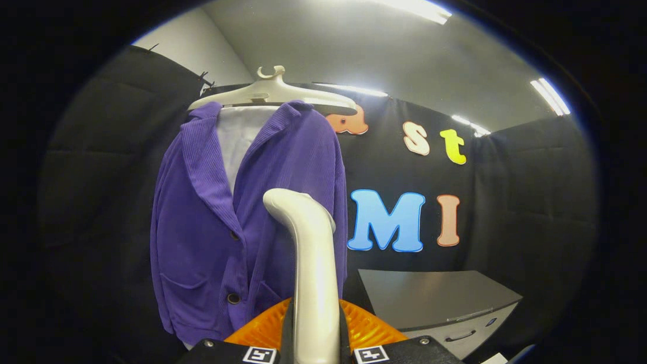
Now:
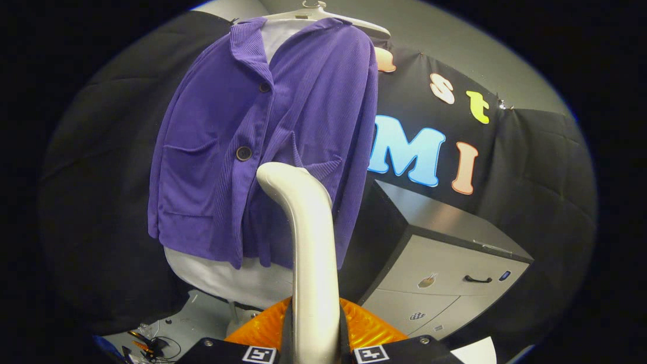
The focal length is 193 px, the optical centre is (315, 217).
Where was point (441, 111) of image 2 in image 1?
[417, 166]
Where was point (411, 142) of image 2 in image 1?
[391, 213]
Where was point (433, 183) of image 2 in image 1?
[418, 247]
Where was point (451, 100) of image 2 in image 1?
[426, 150]
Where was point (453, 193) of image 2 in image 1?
[439, 251]
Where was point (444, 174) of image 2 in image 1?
[428, 236]
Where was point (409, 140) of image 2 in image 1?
[389, 211]
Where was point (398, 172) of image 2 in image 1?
[382, 246]
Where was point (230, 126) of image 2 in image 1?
[214, 270]
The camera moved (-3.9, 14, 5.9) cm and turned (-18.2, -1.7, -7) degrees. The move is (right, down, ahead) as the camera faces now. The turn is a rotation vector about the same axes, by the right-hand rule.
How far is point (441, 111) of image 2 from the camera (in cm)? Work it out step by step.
Match in image 1: (417, 166)
Lens distortion: too large to triangulate
Depth ≈ 65.3 cm
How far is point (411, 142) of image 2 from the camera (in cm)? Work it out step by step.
Match in image 1: (391, 213)
Lens distortion: too large to triangulate
Depth ≈ 71.3 cm
